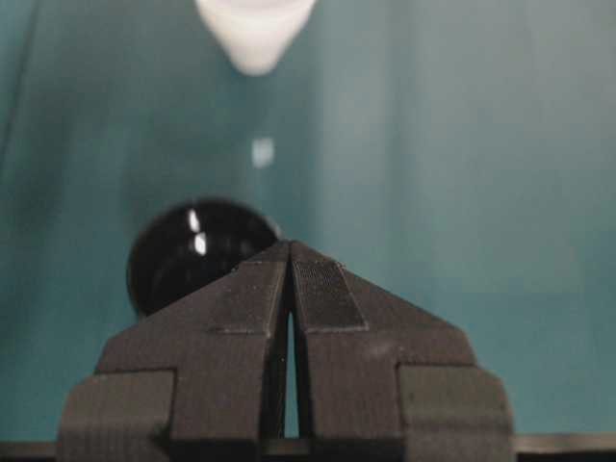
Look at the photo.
**Question:** Is the point near (262, 150) less than 17 centimeters out from the lens? Write 1 for yes and 0 for no.
**Answer:** 0

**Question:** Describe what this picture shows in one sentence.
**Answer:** A dark gripper is seen over a teal surface, with a round, black, bowl-like object beyond its fingers and part of a white object at the top edge.

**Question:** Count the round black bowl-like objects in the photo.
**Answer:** There is one round black bowl-like object.

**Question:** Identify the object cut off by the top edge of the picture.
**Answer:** It is a smooth white object that narrows to a rounded lower end, possibly a cup or bowl.

**Question:** Camera distance of pixel (380, 44)?
**Answer:** 39.8 centimeters

